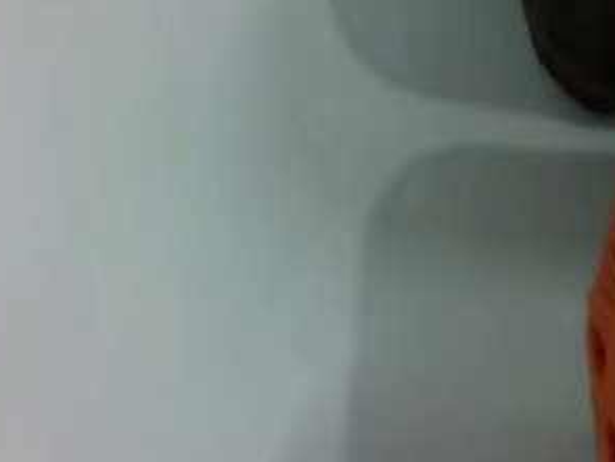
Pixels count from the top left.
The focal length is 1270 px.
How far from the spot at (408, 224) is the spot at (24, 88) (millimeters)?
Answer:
113
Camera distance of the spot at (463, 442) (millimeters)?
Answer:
315
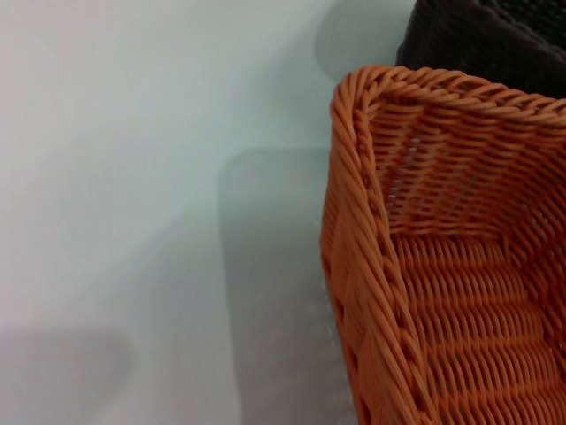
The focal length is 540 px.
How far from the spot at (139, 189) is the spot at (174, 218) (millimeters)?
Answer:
25
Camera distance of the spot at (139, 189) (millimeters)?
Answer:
290
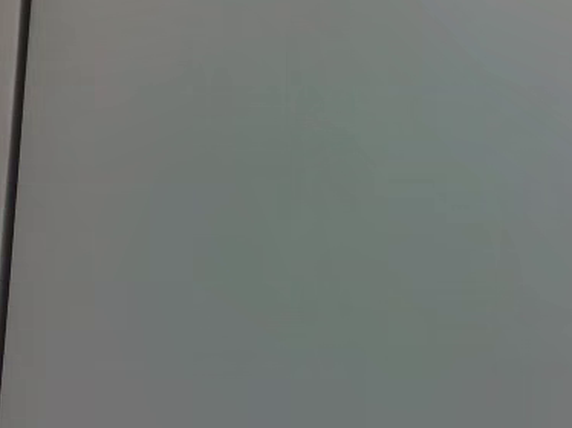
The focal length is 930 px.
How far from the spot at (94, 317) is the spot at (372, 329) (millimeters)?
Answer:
106
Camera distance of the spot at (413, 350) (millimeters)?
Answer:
354
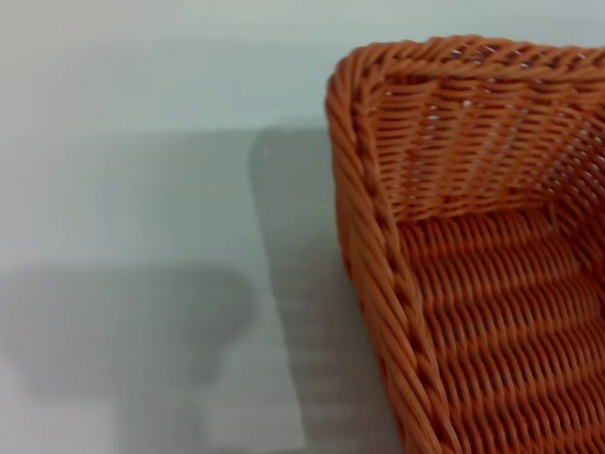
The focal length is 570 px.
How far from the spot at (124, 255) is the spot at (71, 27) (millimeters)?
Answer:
126
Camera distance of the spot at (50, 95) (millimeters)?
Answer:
267
